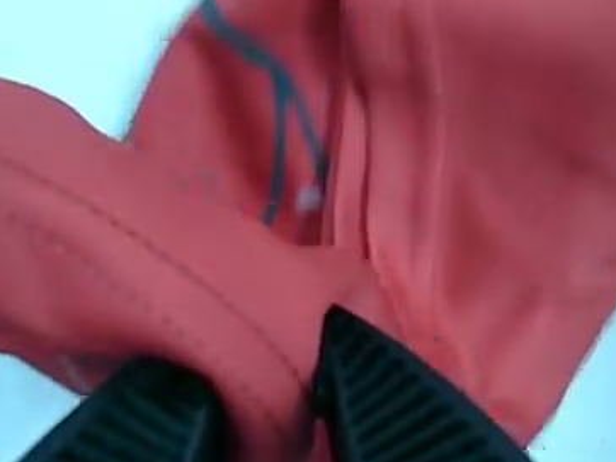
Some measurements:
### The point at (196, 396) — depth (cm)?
10.6 centimetres, roughly.

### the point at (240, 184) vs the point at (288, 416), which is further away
That's the point at (240, 184).

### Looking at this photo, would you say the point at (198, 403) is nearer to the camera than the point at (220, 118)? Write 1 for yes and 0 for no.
1

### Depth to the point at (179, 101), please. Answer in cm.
I'd say 16.8 centimetres.

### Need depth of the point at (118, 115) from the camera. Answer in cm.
It's roughly 17.4 centimetres from the lens.

